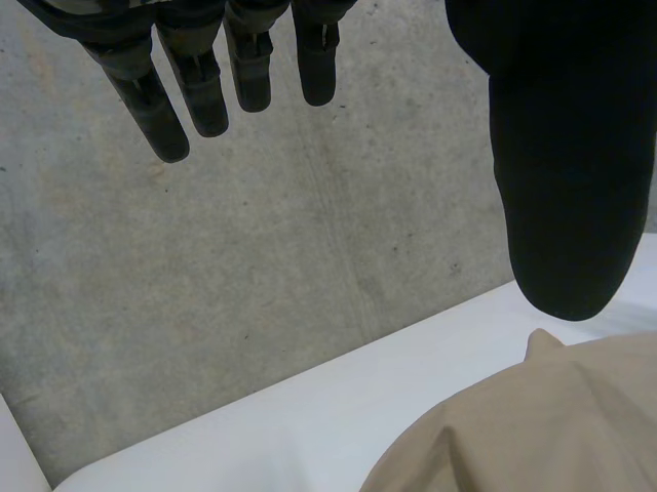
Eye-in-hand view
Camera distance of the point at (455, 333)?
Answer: It's about 69.6cm away.
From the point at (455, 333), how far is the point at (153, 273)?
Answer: About 51.3cm.
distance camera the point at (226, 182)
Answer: 65.7cm.
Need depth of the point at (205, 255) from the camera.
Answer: I'd estimate 66.0cm.
